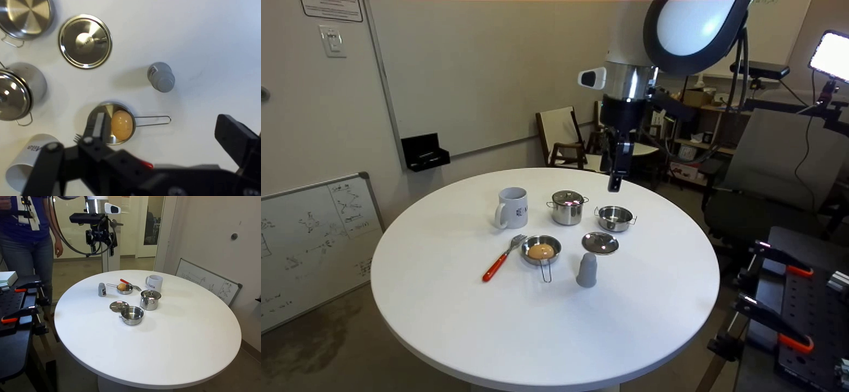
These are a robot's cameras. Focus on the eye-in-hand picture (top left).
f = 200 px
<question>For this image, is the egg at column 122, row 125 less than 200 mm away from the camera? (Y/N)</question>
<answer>N</answer>
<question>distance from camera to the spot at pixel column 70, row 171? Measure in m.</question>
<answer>The camera is 0.110 m from the spot at pixel column 70, row 171.</answer>
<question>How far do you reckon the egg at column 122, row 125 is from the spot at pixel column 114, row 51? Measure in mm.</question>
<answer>The distance is about 141 mm.</answer>
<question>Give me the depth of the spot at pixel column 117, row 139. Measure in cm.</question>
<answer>The spot at pixel column 117, row 139 sits about 40.5 cm away.</answer>
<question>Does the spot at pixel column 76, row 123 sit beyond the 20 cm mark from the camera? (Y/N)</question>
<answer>Y</answer>
